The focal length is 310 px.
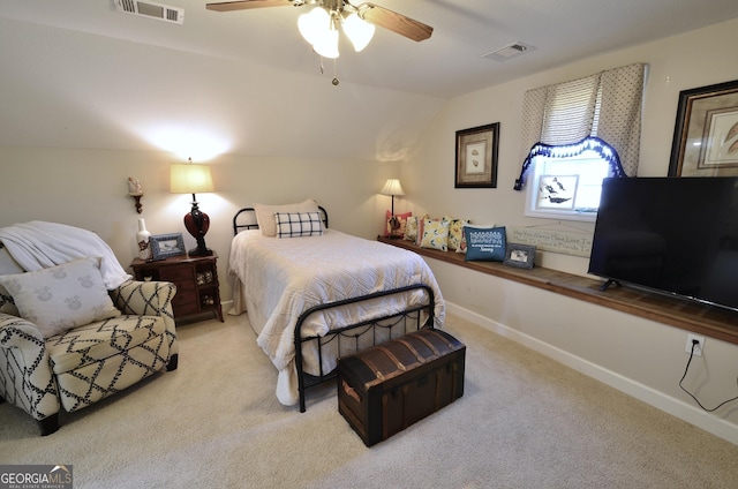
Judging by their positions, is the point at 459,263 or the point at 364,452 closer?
the point at 364,452

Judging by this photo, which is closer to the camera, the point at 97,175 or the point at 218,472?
the point at 218,472

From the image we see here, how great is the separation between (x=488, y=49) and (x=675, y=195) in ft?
5.05

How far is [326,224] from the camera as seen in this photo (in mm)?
4047

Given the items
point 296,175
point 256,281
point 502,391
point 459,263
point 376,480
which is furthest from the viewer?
point 296,175

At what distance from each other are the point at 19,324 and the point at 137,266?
1.08 metres

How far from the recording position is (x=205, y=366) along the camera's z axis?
2.42 metres

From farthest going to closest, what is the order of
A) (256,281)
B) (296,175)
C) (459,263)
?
(296,175) → (459,263) → (256,281)

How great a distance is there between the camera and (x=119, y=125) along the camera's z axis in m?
2.64

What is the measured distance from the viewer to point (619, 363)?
6.99ft

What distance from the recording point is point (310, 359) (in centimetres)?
194

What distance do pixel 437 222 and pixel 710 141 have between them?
2181mm

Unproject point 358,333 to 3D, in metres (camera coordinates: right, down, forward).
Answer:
(-0.07, 0.61, 2.11)

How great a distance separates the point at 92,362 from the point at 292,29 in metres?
2.37

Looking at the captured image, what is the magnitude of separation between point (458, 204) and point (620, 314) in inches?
75.8

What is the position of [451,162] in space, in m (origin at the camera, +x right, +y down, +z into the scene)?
(0.98, -0.98, 3.67)

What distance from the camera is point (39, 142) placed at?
99.7 inches

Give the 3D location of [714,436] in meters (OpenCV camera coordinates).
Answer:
(1.95, 1.09, 1.74)

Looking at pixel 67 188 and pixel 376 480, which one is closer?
pixel 376 480

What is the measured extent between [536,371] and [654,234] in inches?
48.3

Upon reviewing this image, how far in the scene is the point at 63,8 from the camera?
5.60ft

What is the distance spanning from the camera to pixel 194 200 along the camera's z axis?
310cm

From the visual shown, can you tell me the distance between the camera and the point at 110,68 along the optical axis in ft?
7.33
